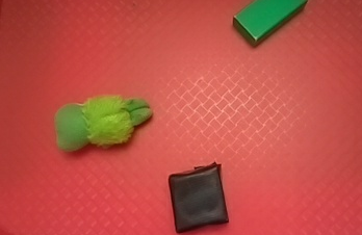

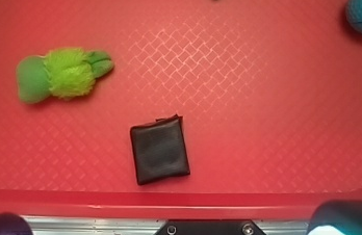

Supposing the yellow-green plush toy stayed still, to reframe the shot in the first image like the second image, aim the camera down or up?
Down
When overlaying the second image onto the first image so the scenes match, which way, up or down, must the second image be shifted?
Down
